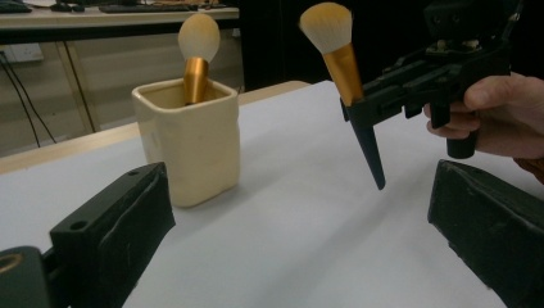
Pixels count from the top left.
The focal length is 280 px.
Which horizontal direction in the frame leads the cream square cup @ (189, 134) to the gripped brush @ (325, 23)?
A. left
B. right
Answer: B
For the gripped brush @ (325, 23) to reach the cream square cup @ (189, 134), which vertical direction in the image does it need to move?
A. up
B. down
Answer: B
Please say whether the cream square cup @ (189, 134) is narrow enough for gripper fingers that open to 6 cm.
A. Yes
B. No
Answer: B
Is the gripped brush @ (325, 23) closer to the camera or farther from it than the makeup brush @ (199, 37)?
A. closer
B. farther
Answer: A
Assuming the cream square cup @ (189, 134) stays put, should the makeup brush @ (199, 37) be carried down or up in the picture to reach it?
A. up
B. down
Answer: B
The makeup brush @ (199, 37) stays where it is. Does the gripped brush @ (325, 23) need to be moved left or right to reach it?
A. right
B. left
Answer: B
